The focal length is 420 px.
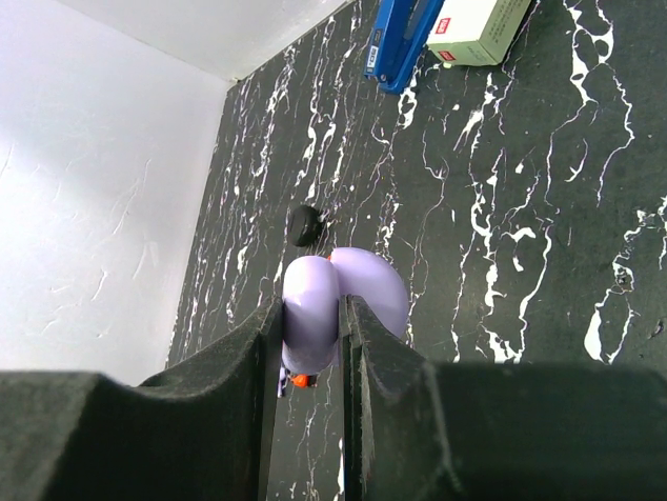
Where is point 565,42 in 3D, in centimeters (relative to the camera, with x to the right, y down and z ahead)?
(15.7, -14.1, 27.8)

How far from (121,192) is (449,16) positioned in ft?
2.230

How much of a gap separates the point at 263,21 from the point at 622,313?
2.116 feet

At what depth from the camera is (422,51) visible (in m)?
0.396

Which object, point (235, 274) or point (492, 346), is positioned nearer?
point (492, 346)

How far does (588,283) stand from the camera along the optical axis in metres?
0.234

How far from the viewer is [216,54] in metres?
0.782

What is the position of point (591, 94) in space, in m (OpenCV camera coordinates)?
(0.161, -0.098, 0.256)

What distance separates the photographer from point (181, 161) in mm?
844

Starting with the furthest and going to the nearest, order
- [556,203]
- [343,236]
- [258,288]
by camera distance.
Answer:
[258,288] → [343,236] → [556,203]

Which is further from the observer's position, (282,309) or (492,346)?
(492,346)

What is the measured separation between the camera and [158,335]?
83.0cm

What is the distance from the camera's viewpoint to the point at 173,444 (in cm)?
4.9

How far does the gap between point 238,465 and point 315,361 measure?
72mm

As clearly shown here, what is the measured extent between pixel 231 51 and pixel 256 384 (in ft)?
2.624

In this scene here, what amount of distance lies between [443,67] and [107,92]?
0.662 metres

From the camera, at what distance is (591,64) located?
26.1 cm

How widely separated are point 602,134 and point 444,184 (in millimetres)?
117

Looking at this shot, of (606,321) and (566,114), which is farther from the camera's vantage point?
(566,114)

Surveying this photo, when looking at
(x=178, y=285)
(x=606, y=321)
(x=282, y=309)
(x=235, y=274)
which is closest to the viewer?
(x=282, y=309)

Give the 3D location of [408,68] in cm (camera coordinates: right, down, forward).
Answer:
(7.3, -17.6, 40.1)

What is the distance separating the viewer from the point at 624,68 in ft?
0.801

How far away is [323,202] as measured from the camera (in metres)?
0.478
